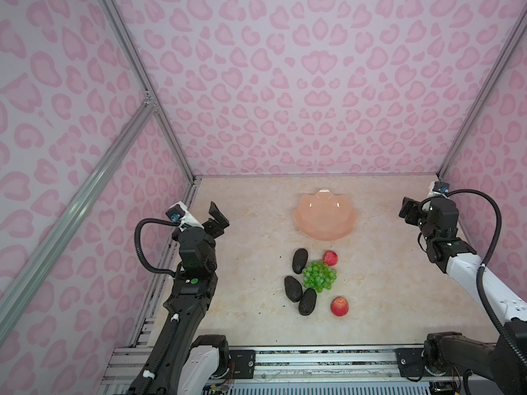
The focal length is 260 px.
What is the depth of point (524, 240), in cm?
83.4
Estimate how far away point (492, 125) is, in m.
0.950
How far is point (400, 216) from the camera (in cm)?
80.2
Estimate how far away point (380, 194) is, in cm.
117.1
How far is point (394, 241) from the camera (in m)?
1.029
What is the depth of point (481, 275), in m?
0.508
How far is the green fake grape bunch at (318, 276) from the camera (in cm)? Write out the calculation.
Actual span ≈ 9.8 cm
Endpoints: (307, 287), (328, 266)
Span in pixels = √((328 - 307)² + (287 - 266)²) = 30 px
Distance from the camera = focal length · actual span / span in pixels = 260 · 9.8 / 30 = 84.9 cm
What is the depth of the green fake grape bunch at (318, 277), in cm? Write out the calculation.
Actual span ≈ 10.4 cm
Endpoints: (307, 266), (330, 288)
Span in pixels = √((330 - 307)² + (288 - 266)²) = 32 px
Distance from the camera = focal length · actual span / span in pixels = 260 · 10.4 / 32 = 84.5 cm
